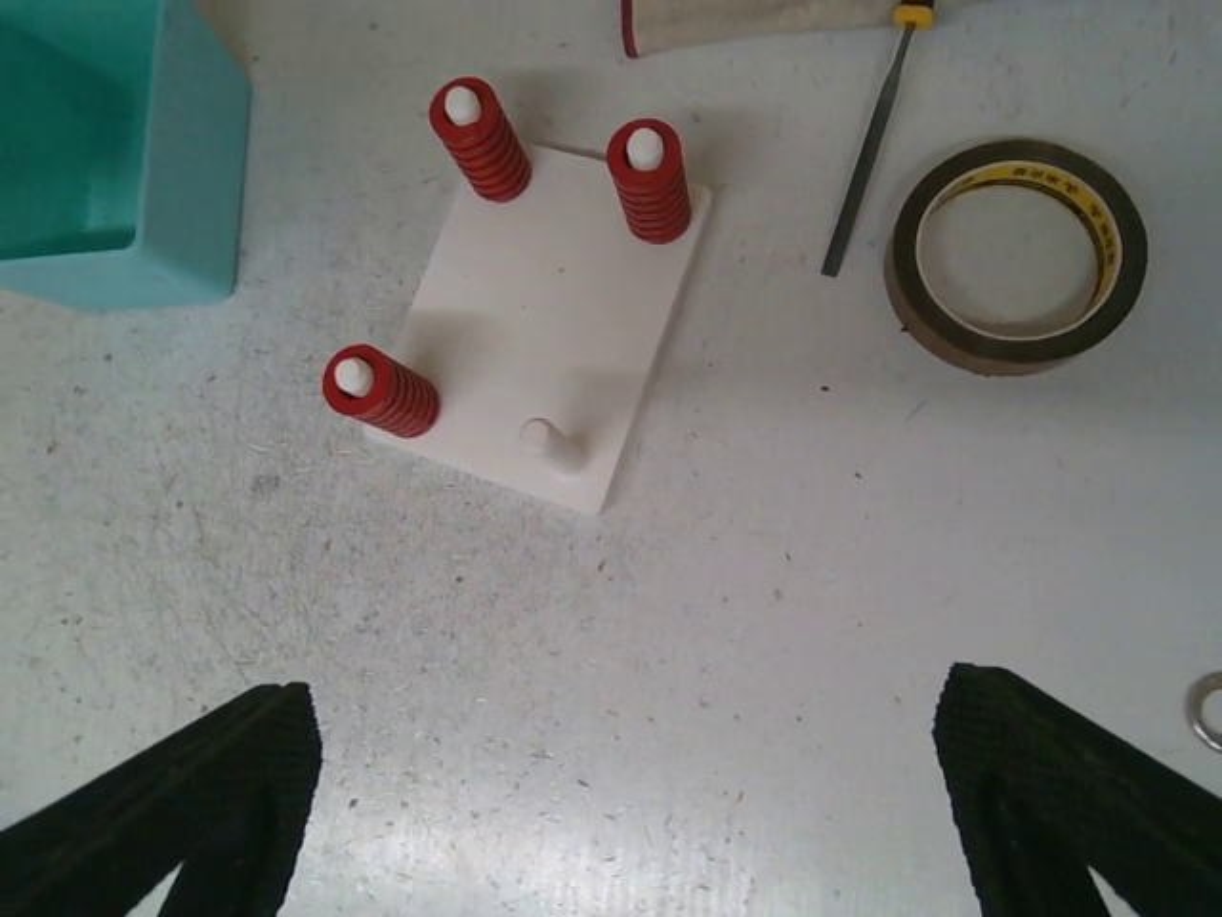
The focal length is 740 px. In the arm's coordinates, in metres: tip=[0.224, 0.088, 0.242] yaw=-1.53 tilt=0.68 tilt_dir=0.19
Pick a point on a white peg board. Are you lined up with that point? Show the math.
White peg board: at (541, 310)
Going straight down, the gripper lands at: (686, 640)
Error right in the image ≈ -0.062 m
Error up in the image ≈ 0.148 m
Image right, in the arm's axes = (cos(yaw), sin(yaw)) = (cos(-1.53), sin(-1.53)) = (0.041, -0.999)
Image up, in the arm's axes = (-sin(yaw), cos(yaw)) = (0.999, 0.041)
Move = error right × image right + error up × image up = -0.062 × (0.041, -0.999) + 0.148 × (0.999, 0.041) = (0.145, 0.068) m
New position = tip + move = (0.224, 0.088) + (0.145, 0.068) = (0.369, 0.156) m
Length of the move = √(0.145² + 0.068²) = 0.160 m
Lined up (within 0.02 m)? 0.160 ≥ 0.02, so no
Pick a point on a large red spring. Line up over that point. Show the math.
Large red spring: at (468, 119)
Going straight down, the gripper lands at: (686, 640)
Error right in the image ≈ -0.080 m
Error up in the image ≈ 0.208 m
Image right, in the arm's axes = (cos(yaw), sin(yaw)) = (cos(-1.53), sin(-1.53)) = (0.041, -0.999)
Image up, in the arm's axes = (-sin(yaw), cos(yaw)) = (0.999, 0.041)
Move = error right × image right + error up × image up = -0.080 × (0.041, -0.999) + 0.208 × (0.999, 0.041) = (0.205, 0.088) m
New position = tip + move = (0.224, 0.088) + (0.205, 0.088) = (0.429, 0.176) m
Length of the move = √(0.205² + 0.088²) = 0.223 m
Lined up before the move (within 0.02 m)? 0.223 ≥ 0.02, so no
